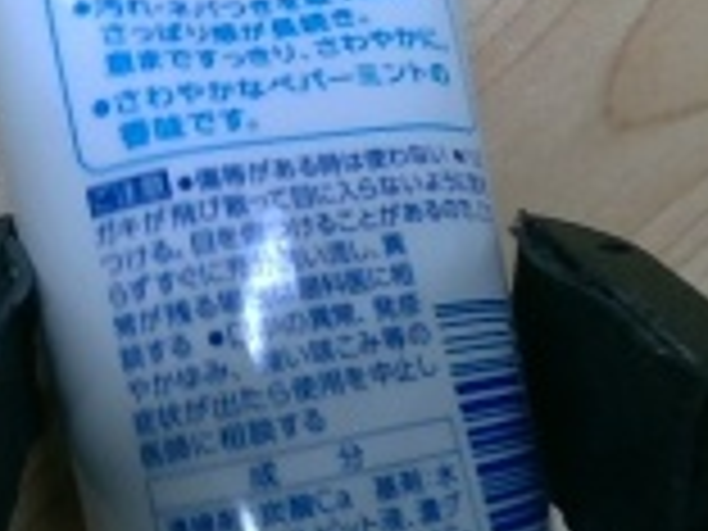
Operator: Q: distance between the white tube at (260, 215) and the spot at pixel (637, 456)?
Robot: 3.6cm
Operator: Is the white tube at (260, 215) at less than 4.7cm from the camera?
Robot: No
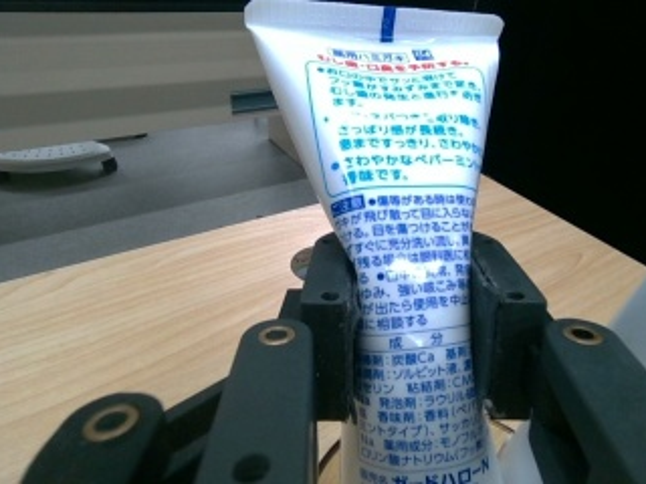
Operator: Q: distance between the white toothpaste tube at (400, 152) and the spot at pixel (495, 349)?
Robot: 4.3cm
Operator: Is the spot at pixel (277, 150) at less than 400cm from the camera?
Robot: Yes
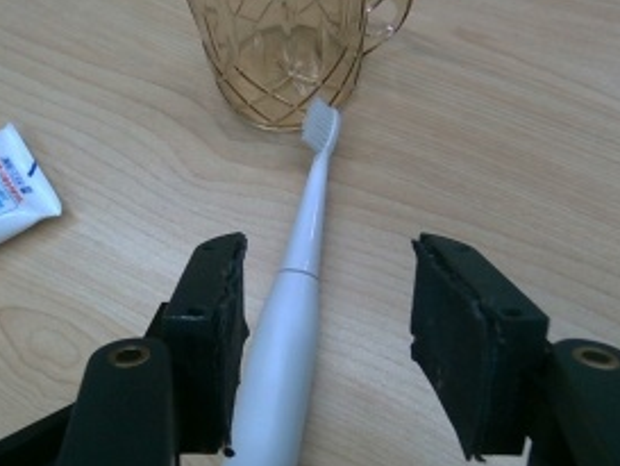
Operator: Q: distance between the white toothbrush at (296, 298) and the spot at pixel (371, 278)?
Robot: 3.7cm
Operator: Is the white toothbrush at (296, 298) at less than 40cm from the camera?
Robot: Yes
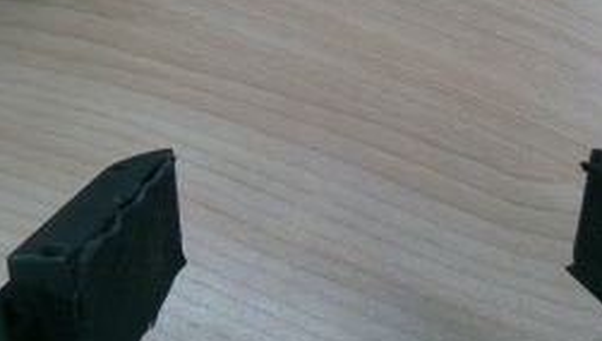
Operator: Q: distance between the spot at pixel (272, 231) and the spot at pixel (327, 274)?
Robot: 2.0cm
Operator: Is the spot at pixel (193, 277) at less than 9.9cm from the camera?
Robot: No
